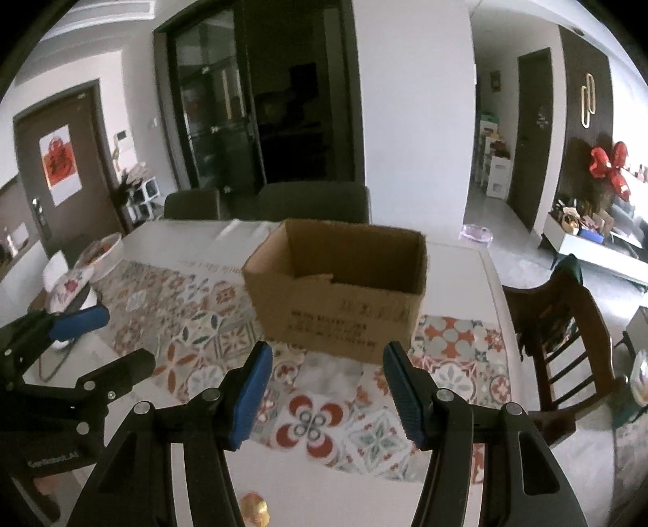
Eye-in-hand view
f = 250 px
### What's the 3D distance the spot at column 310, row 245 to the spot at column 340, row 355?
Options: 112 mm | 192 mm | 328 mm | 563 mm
192 mm

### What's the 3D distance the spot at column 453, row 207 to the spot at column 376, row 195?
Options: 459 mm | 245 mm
459 mm

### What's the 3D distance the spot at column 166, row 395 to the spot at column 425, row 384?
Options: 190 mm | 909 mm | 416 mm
416 mm

